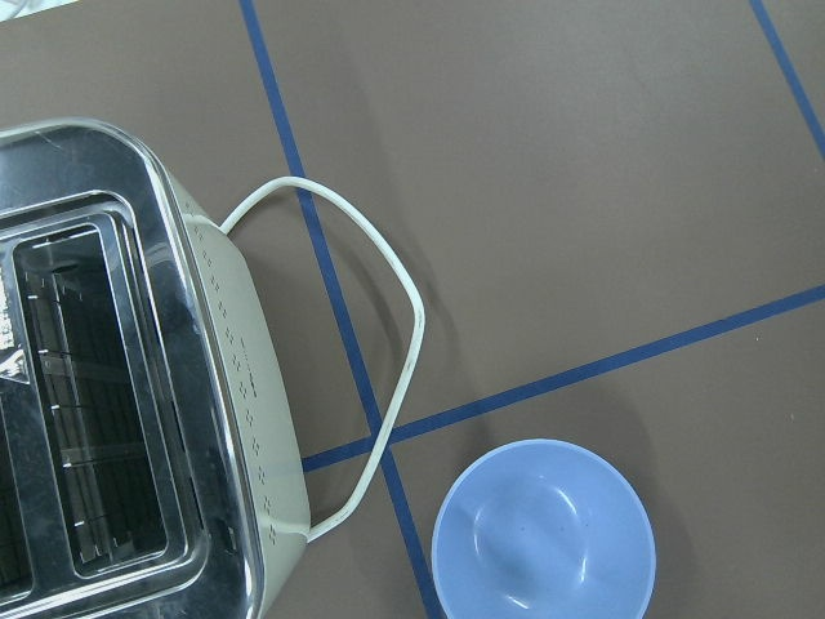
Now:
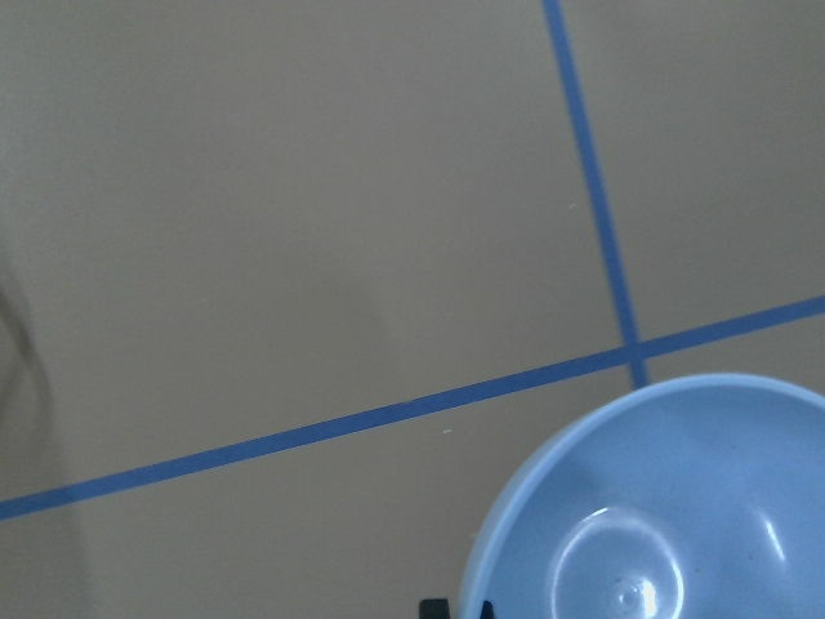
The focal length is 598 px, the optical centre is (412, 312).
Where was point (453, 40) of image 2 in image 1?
[730, 41]
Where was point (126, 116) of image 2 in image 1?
[506, 116]
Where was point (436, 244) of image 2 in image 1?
[749, 185]
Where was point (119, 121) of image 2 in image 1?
[501, 120]
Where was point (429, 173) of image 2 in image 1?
[734, 135]
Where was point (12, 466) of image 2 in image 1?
[459, 384]
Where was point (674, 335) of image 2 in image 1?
out of view
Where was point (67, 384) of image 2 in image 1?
[493, 317]
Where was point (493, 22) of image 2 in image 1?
[756, 26]
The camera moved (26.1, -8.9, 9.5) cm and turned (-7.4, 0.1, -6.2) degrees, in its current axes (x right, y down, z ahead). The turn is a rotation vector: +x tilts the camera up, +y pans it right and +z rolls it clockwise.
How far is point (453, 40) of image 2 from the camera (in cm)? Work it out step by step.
Same point in image 1: (730, 41)
Lens distortion: small
With the camera's turn undone = (730, 41) rotated by (7.4, -0.1, 6.2) degrees = (783, -18)
Shift in x = 783 - 453 = 330 px
Pixels from centre = 783 - 412 = 371 px
Depth = (focal length * move right - pixels from centre * move ahead) / shift = (598 * 26.1 - 371 * 9.5) / 330 = (15607.8 - 3524.5) / 330 = 12083.3 / 330 = 36.6 cm
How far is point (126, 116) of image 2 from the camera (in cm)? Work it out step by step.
Same point in image 1: (506, 116)
Lens distortion: small
With the camera's turn undone = (506, 116) rotated by (7.4, -0.1, 6.2) degrees = (536, 39)
Shift in x = 536 - 126 = 410 px
Pixels from centre = 536 - 412 = 124 px
Depth = (focal length * move right - pixels from centre * move ahead) / shift = (598 * 26.1 - 124 * 9.5) / 410 = (15607.8 - 1178) / 410 = 14429.8 / 410 = 35.2 cm
